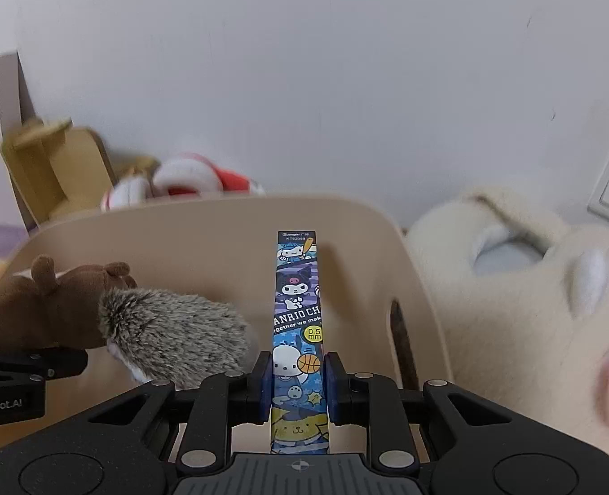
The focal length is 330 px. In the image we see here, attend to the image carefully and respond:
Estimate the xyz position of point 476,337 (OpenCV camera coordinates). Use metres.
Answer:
(0.095, 0.047, 0.162)

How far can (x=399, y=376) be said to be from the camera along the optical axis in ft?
0.62

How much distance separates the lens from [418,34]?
0.24 metres

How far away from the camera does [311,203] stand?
225 mm

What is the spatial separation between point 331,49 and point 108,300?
0.901 feet

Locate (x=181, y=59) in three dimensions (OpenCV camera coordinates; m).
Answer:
(-0.130, -0.206, 0.304)

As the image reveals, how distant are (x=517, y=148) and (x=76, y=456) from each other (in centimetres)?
38.1

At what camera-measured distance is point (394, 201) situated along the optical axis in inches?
14.44

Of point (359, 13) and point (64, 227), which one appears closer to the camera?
point (64, 227)

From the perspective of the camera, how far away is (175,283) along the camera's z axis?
10.60 inches

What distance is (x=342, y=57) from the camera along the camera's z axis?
0.907 ft

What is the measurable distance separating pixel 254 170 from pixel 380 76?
7.09 inches

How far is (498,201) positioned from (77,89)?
20.15 inches

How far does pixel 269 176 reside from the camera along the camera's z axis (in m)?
0.39

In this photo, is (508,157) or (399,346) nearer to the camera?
(399,346)

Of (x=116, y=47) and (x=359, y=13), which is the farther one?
(x=116, y=47)

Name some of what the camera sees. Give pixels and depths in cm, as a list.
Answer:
- cartoon pen box (299,329): 14.0 cm

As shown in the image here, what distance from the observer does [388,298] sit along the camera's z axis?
0.702ft
